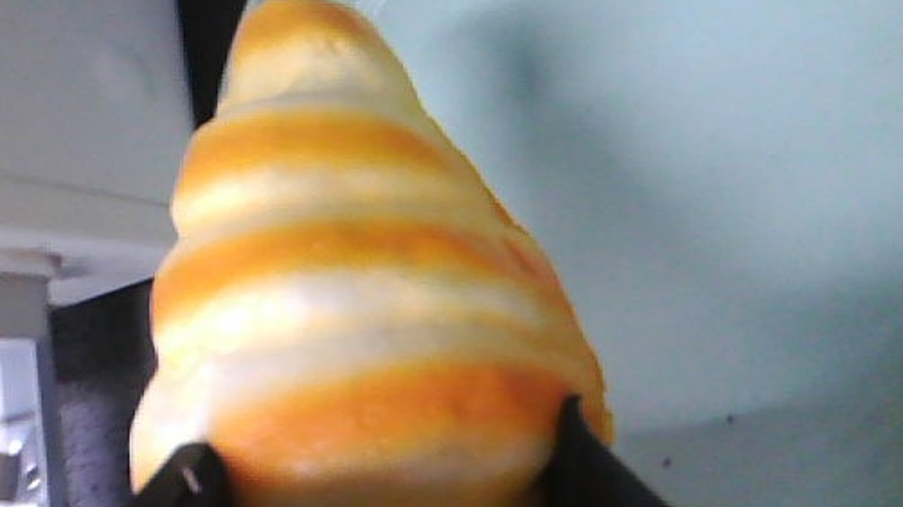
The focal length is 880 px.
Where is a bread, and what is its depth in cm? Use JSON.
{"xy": [367, 337], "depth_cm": 10.1}
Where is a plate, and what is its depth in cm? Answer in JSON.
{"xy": [684, 51], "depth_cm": 20.0}
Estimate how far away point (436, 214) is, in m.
0.114
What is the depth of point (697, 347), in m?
0.192
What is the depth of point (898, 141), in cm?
17.3
